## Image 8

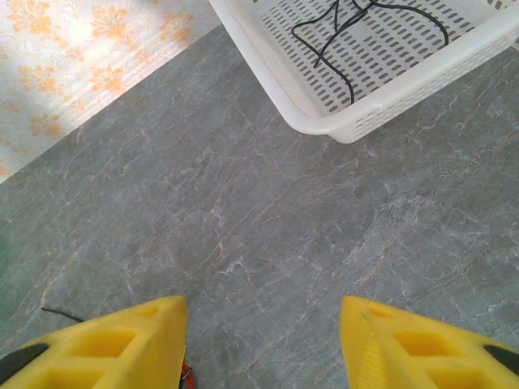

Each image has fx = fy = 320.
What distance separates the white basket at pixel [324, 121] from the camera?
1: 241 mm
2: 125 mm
1
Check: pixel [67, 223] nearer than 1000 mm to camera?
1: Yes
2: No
1
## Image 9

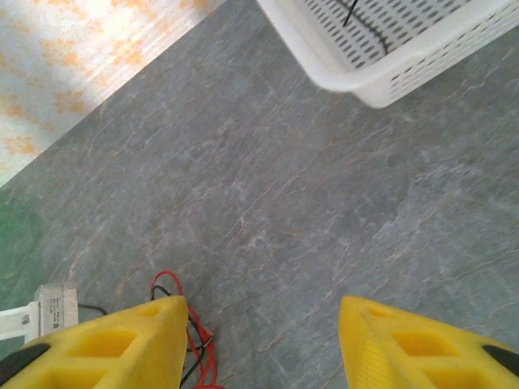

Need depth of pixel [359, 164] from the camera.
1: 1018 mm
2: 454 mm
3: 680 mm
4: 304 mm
4
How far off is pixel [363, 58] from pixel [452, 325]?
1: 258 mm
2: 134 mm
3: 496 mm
1
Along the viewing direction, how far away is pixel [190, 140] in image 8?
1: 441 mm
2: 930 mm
1
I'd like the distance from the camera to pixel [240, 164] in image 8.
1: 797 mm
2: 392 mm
2
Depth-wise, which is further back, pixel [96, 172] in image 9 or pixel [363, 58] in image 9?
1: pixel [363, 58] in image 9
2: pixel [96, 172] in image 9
2
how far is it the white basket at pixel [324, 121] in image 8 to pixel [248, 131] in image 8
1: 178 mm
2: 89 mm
1
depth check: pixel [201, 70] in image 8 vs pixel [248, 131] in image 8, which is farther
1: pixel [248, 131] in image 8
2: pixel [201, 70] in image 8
2
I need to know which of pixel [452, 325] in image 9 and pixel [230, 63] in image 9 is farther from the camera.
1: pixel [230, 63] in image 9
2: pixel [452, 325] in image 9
1
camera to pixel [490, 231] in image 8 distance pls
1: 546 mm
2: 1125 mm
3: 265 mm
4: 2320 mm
3
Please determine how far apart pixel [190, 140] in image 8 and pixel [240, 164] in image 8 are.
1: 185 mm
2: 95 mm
2
